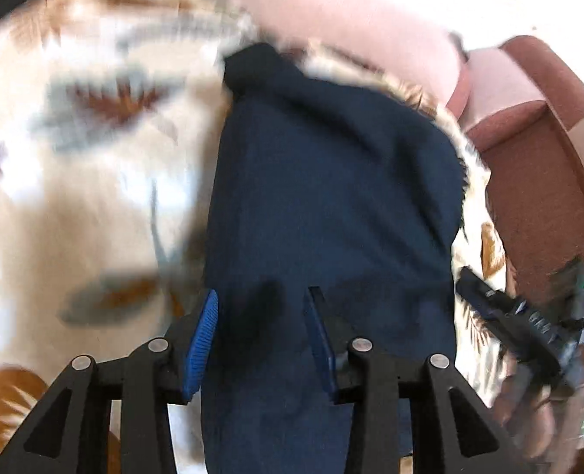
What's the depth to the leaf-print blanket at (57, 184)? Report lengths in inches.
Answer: 5.1 inches
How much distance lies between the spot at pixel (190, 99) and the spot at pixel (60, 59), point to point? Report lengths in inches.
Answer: 6.5 inches
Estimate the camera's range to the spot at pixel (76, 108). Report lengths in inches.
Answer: 6.0 inches
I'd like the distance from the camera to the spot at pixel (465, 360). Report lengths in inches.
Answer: 11.9 inches
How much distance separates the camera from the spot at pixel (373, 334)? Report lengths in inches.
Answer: 6.5 inches
